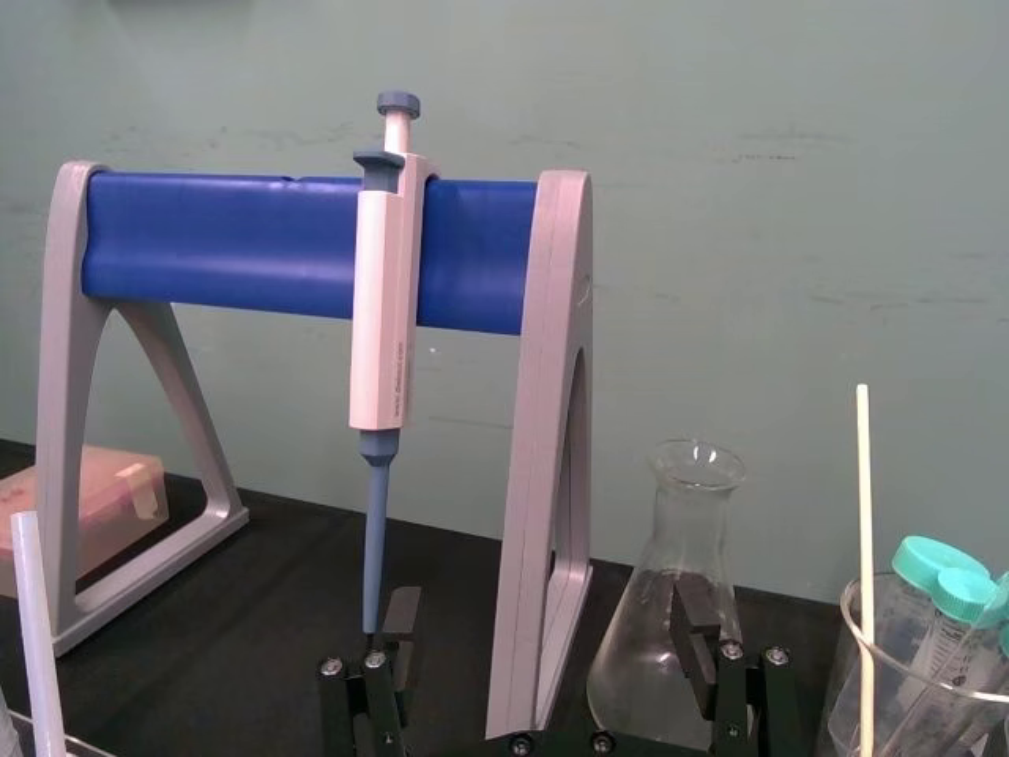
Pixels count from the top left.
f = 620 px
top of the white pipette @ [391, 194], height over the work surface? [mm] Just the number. 297
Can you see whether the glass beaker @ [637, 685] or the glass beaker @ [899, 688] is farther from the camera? glass beaker @ [637, 685]
